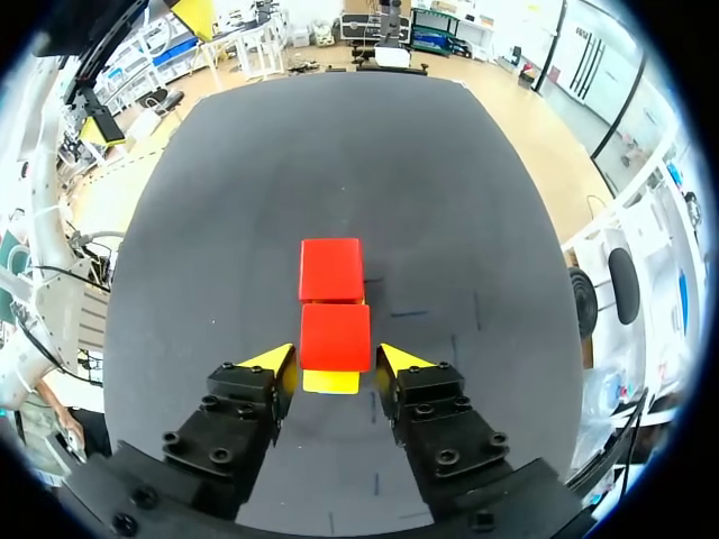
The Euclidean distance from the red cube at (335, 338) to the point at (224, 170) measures 31.5 cm.
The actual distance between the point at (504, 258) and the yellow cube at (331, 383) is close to 23.9 cm.
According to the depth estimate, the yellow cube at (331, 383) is 11.4 cm from the camera.
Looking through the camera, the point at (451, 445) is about 4.3 cm away.
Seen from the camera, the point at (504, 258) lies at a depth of 23.4 cm.
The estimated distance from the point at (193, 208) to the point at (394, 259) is 27.2 cm.
